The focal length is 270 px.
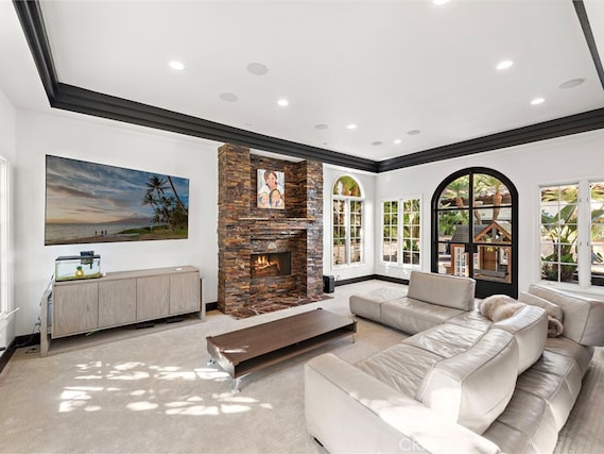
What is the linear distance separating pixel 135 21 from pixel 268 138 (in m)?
2.88

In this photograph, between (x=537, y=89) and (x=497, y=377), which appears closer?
(x=497, y=377)

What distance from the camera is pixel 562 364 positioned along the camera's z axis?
1.94m

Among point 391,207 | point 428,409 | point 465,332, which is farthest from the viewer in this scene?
point 391,207

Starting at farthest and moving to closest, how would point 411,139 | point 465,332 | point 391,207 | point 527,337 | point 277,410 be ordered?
point 391,207, point 411,139, point 465,332, point 277,410, point 527,337

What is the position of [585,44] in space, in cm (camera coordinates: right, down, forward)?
(258, -166, 243)

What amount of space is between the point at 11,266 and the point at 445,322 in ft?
16.5

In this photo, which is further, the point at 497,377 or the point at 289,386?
the point at 289,386

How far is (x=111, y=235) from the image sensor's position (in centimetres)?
393

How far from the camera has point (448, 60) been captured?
2.73 metres

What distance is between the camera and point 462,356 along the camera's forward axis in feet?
4.21

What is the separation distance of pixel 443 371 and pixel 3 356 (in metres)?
4.17

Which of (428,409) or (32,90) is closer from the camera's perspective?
(428,409)

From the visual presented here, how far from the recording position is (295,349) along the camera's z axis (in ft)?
9.57

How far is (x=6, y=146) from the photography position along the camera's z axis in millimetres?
3116

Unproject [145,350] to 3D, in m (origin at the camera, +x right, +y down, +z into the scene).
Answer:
(-1.82, 1.44, 3.26)

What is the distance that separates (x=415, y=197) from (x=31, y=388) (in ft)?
22.7

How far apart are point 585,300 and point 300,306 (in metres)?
3.74

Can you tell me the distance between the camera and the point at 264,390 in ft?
8.01

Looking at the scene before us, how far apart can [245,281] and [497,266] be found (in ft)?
16.2

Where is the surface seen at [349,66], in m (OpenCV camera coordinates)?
(0.50, -1.67, 2.85)

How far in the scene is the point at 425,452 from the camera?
3.27 ft

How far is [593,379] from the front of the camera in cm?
249
